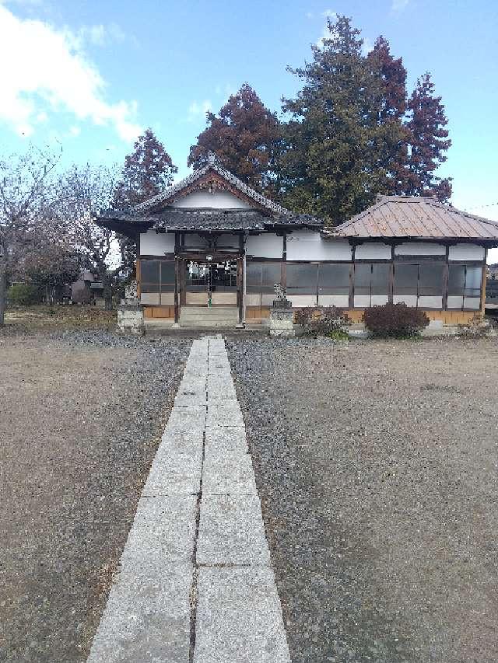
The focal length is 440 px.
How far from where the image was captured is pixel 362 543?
290cm

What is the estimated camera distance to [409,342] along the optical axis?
13.7 m

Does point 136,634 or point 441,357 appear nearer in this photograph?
point 136,634

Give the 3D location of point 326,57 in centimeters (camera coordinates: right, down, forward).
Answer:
(434, -1541, 2458)

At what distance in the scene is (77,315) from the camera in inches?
818

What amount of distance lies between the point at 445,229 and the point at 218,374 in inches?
496

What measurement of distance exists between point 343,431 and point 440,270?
14.1 metres

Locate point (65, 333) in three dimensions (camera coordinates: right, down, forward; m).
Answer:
(-5.97, 0.08, 14.27)

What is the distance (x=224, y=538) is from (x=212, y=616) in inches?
26.1

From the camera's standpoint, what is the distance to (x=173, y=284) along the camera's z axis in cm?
1625

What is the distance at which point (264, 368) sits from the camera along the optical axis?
8945mm

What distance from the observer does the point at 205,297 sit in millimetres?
17109

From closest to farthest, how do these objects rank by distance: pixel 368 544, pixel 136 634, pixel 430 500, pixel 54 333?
pixel 136 634, pixel 368 544, pixel 430 500, pixel 54 333

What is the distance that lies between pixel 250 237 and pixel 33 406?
11708mm

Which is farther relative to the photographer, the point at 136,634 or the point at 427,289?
the point at 427,289

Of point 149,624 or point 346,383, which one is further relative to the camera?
point 346,383

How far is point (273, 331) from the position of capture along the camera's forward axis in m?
14.5

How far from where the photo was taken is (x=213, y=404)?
597 cm

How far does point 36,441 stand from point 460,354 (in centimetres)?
1044

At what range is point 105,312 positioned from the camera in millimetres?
22141

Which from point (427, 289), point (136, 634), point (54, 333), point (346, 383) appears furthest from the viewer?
point (427, 289)

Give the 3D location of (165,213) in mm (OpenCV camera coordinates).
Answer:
(-3005, -4249, 15742)

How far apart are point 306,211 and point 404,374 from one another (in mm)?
16736
